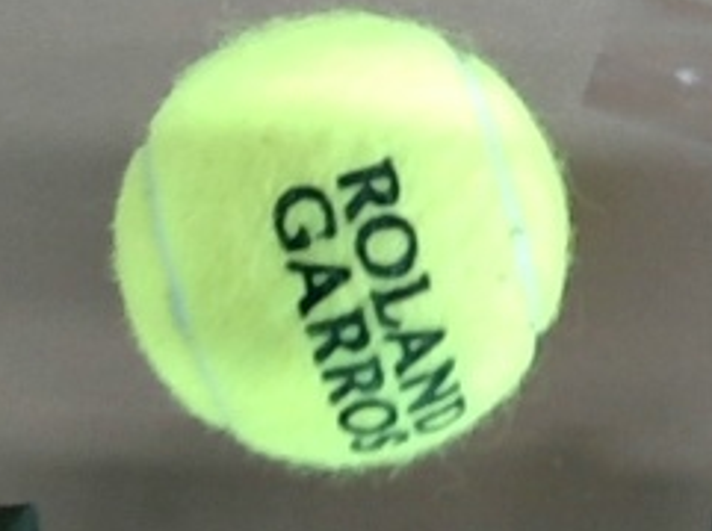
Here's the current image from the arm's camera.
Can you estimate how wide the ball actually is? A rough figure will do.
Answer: ~61 mm
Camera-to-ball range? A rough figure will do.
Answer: ~145 mm
